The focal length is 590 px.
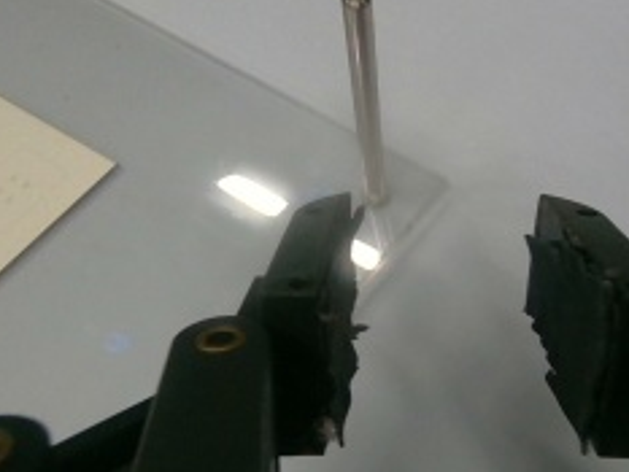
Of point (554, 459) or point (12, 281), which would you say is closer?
point (554, 459)

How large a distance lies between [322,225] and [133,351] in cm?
8.7

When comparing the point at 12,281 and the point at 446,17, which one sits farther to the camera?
the point at 446,17

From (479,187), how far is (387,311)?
0.156ft

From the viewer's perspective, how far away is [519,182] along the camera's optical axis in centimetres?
16.7

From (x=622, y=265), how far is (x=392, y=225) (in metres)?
0.09

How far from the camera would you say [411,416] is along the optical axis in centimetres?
13.7

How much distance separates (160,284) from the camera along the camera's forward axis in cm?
16.8

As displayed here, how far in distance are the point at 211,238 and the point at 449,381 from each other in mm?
78

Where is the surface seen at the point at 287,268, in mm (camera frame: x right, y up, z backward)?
(-3, -4, -81)

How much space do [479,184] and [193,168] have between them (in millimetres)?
88

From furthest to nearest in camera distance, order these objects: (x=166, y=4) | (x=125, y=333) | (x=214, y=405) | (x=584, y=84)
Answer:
(x=166, y=4), (x=584, y=84), (x=125, y=333), (x=214, y=405)

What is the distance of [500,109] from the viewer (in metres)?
0.18

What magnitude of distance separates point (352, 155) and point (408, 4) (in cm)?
7.6

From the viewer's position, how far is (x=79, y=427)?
0.488 feet

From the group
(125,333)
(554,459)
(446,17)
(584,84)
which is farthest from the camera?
(446,17)

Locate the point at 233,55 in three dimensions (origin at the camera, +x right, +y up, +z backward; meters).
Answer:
(-0.029, 0.066, -0.216)

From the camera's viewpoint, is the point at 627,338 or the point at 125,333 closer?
the point at 627,338

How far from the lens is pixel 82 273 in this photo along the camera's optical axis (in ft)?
0.57

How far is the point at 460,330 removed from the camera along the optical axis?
14.6 cm

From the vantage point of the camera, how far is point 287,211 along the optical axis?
174mm

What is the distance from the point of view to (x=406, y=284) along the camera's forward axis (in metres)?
0.15

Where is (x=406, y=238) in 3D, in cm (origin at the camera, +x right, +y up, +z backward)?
(2.6, -0.1, -16.3)
